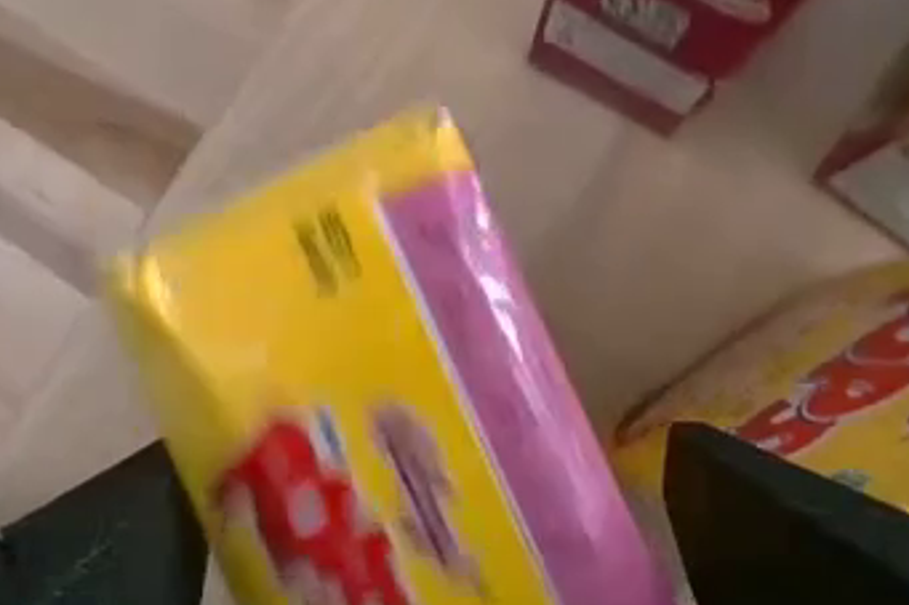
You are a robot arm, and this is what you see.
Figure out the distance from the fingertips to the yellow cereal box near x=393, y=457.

~2.7 cm

